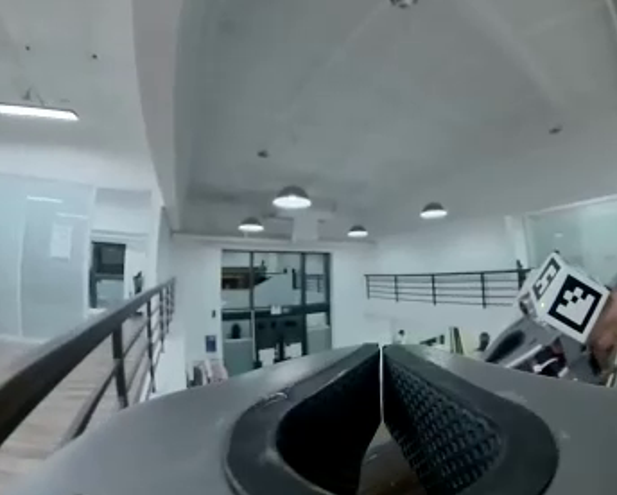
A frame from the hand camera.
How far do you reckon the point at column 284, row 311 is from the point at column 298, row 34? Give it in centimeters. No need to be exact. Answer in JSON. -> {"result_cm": 785}
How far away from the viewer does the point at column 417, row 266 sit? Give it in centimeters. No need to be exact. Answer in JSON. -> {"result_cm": 735}
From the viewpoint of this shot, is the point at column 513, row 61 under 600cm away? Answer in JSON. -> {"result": true}
